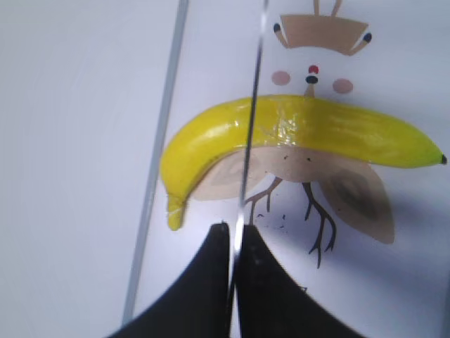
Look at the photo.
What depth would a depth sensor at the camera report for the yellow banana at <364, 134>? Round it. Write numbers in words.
eight inches
